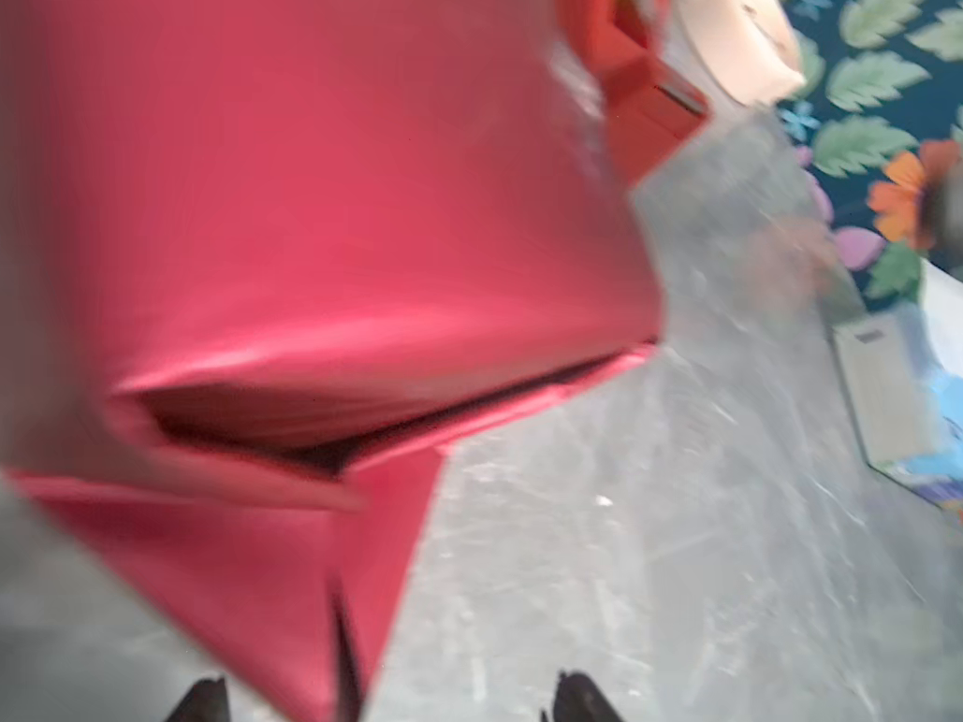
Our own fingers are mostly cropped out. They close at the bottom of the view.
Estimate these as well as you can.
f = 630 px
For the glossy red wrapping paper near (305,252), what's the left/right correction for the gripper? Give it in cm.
1.2 centimetres left.
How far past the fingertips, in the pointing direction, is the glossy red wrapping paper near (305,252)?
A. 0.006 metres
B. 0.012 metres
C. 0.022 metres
C
